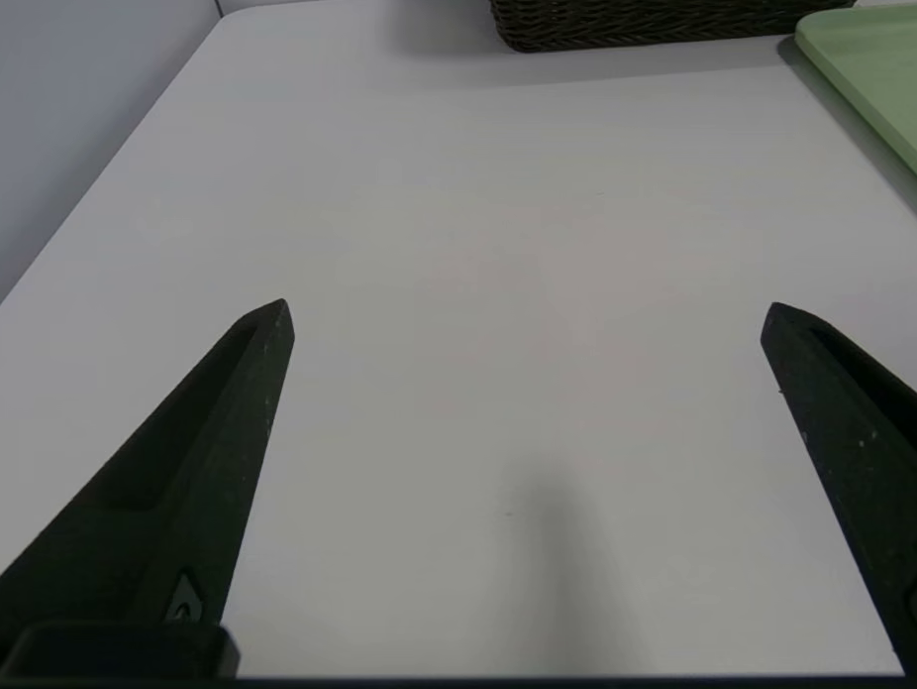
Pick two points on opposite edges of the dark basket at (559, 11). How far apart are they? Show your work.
Actual span: about 21.0 cm
Edge pixels: (492, 13), (808, 13)
Span in the image = 808 - 492 = 316 px
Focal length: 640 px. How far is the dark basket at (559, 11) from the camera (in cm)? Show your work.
Distance from the camera = focal length * actual span / span in the image = 640 * 21.0 / 316 = 42.5 cm
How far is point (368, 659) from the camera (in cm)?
17.1
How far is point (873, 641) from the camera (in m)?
0.16
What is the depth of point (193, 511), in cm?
7.7
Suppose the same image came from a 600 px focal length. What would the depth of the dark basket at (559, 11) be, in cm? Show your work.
Distance from the camera = focal length * actual span / span in the image = 600 * 21.0 / 316 = 39.9 cm
